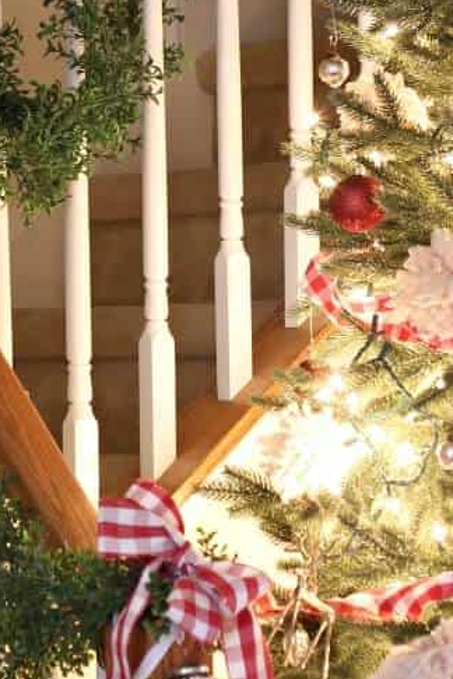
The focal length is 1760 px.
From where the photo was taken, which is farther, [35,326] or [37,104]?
[35,326]

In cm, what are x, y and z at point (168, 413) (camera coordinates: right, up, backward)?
(-8, -10, -237)

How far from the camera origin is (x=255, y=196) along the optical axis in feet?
10.0

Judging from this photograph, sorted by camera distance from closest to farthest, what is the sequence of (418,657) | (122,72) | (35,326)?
(418,657), (122,72), (35,326)

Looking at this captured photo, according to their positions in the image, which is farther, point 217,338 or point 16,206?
point 16,206

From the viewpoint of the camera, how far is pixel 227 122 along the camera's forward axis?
240cm

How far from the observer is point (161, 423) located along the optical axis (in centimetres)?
236

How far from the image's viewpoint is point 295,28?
95.1 inches

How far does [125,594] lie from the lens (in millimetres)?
1606

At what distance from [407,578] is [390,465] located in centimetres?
13

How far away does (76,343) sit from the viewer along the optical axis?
2.32 m

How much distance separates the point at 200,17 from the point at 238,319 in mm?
1504

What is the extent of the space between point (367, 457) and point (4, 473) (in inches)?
17.2

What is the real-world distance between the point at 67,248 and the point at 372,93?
19.0 inches

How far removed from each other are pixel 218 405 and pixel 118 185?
101 centimetres

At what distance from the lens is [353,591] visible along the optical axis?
1.98m

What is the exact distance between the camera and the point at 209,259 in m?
3.10

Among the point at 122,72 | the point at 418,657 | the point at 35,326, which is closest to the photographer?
the point at 418,657

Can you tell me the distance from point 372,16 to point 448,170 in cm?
22

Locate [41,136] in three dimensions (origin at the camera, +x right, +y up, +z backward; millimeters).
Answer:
(-217, 238, -2063)

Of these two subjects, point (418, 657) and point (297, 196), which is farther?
point (297, 196)

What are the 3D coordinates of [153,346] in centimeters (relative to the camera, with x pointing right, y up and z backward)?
(-10, -1, -236)

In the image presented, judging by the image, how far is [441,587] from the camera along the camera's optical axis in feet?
6.07
